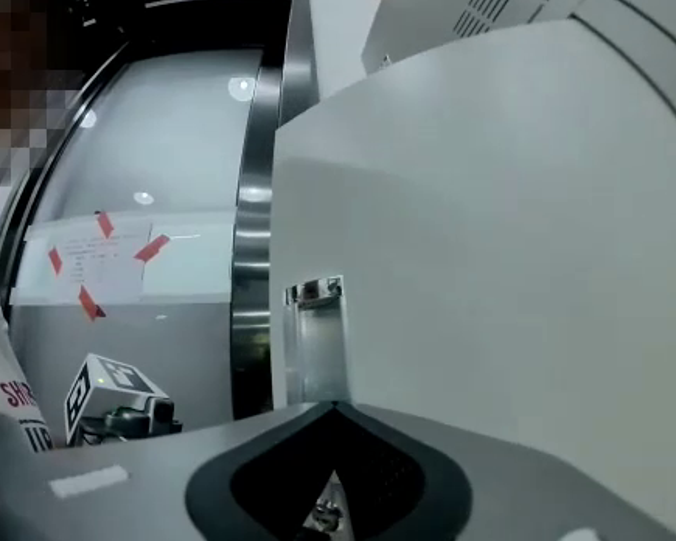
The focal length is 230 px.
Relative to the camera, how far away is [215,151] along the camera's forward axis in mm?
603

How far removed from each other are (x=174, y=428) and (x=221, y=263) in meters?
0.383

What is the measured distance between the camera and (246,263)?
0.498 metres

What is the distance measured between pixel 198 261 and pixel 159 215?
17.8 centimetres

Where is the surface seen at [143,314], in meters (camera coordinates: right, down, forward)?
(-0.424, 0.090, 0.423)

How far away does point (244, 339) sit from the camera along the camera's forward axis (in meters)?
0.443

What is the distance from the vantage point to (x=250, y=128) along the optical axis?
0.637m

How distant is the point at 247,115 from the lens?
2.220ft

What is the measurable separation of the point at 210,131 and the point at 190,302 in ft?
1.752

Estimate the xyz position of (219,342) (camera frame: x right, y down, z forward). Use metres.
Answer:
(-0.245, 0.147, 0.443)

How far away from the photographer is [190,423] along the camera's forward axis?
37.3cm

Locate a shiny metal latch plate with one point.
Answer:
(311, 336)

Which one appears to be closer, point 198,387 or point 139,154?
point 198,387

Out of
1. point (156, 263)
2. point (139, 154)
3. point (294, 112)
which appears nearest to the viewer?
point (294, 112)

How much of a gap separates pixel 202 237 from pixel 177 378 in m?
0.318

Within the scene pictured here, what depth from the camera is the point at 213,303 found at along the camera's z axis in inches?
18.34

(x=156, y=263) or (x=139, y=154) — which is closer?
(x=156, y=263)

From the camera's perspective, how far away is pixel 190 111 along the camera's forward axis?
64.7 cm

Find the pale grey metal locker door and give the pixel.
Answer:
(547, 237)
